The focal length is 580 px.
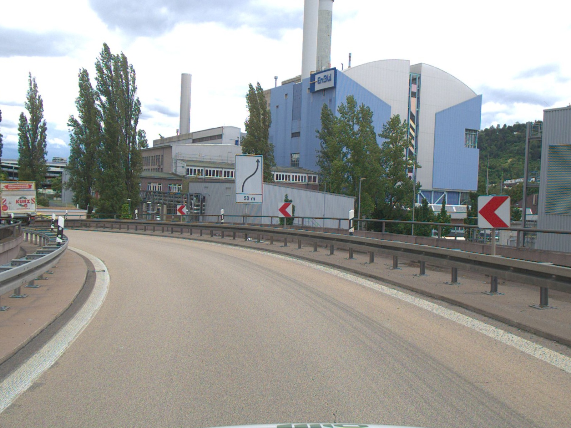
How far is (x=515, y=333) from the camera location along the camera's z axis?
269 inches

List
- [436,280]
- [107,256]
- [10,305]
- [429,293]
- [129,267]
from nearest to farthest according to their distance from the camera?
[10,305] < [429,293] < [436,280] < [129,267] < [107,256]

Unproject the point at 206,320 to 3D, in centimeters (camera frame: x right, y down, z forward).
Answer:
(-113, 145, 825)

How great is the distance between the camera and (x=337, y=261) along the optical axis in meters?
15.1

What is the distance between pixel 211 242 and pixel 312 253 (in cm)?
865

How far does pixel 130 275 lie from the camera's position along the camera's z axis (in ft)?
46.6

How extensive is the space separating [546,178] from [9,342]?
44907 mm

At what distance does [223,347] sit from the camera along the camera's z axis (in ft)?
21.8

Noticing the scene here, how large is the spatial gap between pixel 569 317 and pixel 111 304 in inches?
279

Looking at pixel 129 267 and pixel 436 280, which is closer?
pixel 436 280

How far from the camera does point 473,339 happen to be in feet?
21.7

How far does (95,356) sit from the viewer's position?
6312 millimetres

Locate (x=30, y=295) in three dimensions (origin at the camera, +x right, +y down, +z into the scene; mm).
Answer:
(-4536, 1375, 10324)

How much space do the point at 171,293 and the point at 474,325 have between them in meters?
5.84

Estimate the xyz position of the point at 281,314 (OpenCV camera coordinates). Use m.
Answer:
(-0.06, 1.42, 8.57)

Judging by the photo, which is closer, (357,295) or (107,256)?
(357,295)

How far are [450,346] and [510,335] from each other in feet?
3.29

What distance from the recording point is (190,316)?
28.1 ft

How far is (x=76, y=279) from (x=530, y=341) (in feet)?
32.4

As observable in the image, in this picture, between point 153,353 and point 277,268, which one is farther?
point 277,268

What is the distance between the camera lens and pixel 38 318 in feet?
26.9

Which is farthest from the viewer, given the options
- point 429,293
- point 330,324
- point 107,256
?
point 107,256

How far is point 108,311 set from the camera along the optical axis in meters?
9.18
